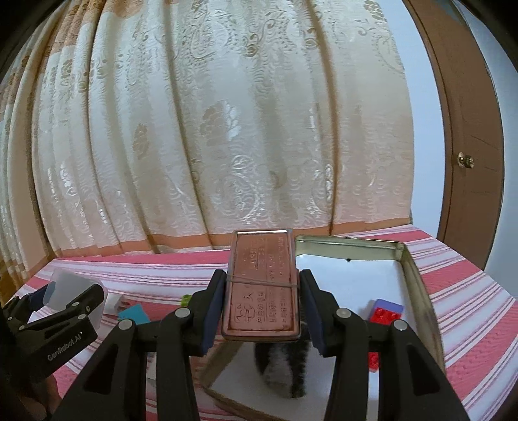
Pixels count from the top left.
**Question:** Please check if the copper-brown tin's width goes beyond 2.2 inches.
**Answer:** no

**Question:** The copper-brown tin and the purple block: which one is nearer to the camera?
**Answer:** the copper-brown tin

